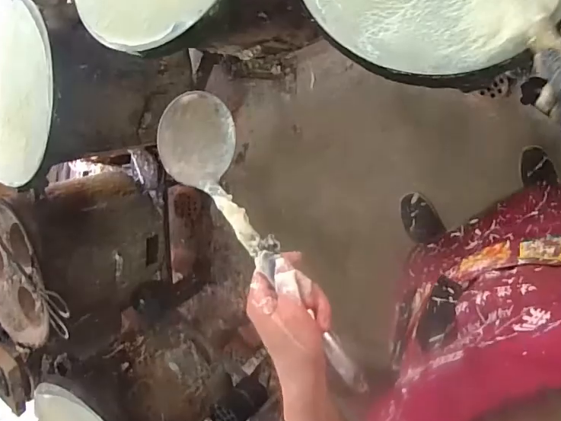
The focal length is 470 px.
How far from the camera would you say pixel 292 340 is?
15.86 inches

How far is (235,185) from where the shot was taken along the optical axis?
1.568 m

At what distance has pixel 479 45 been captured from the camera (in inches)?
19.37

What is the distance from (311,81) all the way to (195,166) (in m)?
0.981

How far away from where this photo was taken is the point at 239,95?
57.84 inches

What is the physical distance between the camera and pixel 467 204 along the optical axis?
4.439ft

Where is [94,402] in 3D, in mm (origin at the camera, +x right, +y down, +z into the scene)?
(-461, 442, 970)

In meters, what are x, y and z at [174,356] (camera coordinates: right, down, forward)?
(-0.317, 0.406, 1.262)

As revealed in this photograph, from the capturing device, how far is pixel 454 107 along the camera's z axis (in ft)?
4.190

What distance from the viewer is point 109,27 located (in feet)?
2.252

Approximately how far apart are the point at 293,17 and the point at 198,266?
1.070 meters

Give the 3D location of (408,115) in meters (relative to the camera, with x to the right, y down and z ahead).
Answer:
(0.371, -0.279, 1.320)

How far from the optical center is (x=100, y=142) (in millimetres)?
1025

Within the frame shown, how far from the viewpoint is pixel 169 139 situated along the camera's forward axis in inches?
18.34
